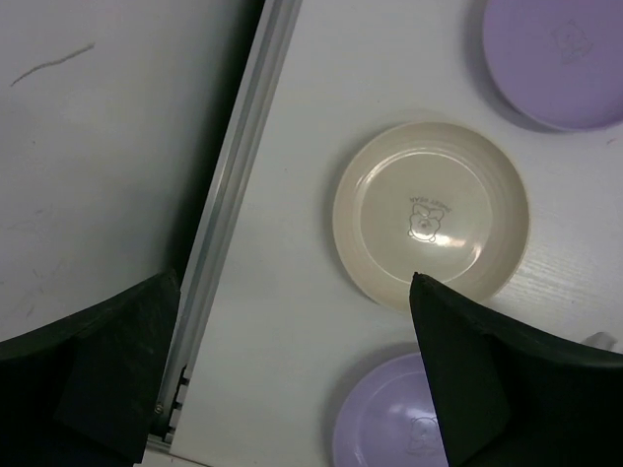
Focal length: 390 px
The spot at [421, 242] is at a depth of 40.5 cm.
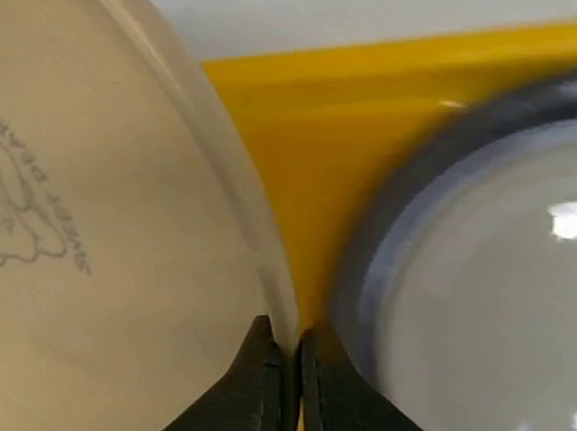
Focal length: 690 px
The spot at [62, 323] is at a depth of 18.5 cm.
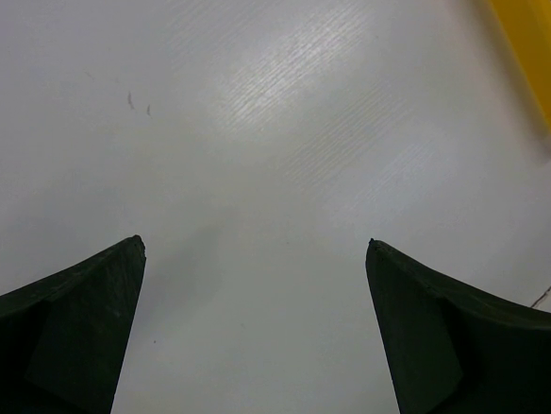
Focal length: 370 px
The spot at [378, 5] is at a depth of 35.7 cm.
